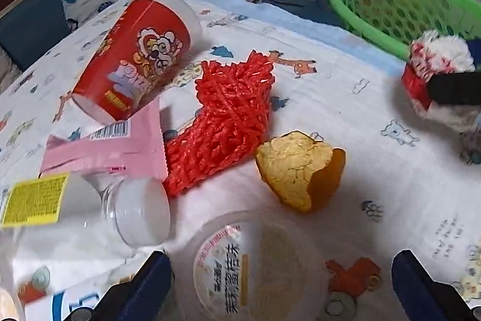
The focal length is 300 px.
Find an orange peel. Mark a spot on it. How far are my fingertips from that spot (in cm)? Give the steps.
Where the fingertips would meet: at (279, 250), depth: about 13.1 cm
Orange peel: at (302, 171), depth: about 16.6 cm
Forward = object depth - fingertip depth = 16.6 - 13.1 = 3.5 cm
Right of the fingertips: about 1.3 cm
Down from the fingertips: about -3.5 cm
Straight-line distance = sqrt(forward^2 + right^2 + down^2) = sqrt(3.5^2 + 1.3^2 + (-3.5)^2) = 5.1 cm
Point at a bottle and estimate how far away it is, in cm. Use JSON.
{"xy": [86, 202], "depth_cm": 13.8}
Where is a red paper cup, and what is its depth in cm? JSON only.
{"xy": [134, 60], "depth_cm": 21.0}
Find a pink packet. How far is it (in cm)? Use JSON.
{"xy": [109, 153], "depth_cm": 18.2}
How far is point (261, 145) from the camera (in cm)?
18.4
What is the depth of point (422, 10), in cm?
39.6
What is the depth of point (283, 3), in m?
0.925
